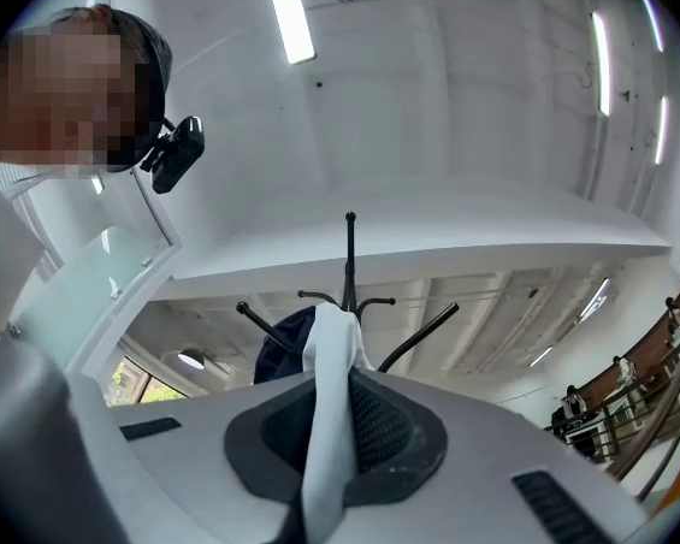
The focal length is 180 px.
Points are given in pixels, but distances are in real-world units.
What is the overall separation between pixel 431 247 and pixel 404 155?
5.032 feet

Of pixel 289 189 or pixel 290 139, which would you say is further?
pixel 289 189

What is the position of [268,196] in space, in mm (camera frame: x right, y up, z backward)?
(-884, 941, -2122)

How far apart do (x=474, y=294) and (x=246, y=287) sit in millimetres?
3271

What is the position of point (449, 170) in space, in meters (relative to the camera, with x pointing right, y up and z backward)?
(1.302, 1.232, -1.845)

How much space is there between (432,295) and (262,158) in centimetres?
314.7

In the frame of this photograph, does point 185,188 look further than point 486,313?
No

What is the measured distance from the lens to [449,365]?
4.31 m

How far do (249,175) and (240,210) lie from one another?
44.2 centimetres

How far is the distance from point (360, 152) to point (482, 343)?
4.71 m

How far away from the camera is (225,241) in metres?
1.60

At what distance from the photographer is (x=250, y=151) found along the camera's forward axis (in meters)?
1.78

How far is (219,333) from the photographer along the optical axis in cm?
354.5

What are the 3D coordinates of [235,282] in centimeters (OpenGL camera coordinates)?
(-66.5, -6.1, -107.2)

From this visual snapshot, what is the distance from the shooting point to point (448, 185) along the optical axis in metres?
1.69

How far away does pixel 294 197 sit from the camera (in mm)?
2051

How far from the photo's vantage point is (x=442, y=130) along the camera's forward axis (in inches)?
62.49

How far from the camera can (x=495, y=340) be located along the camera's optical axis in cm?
341.2

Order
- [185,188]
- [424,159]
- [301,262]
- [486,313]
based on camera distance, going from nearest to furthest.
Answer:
[301,262], [185,188], [424,159], [486,313]

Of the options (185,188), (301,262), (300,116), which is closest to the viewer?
(301,262)

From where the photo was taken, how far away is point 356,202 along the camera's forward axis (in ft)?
5.38

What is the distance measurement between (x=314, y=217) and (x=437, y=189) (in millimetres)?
1263

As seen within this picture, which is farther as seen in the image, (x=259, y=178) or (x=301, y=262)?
(x=259, y=178)
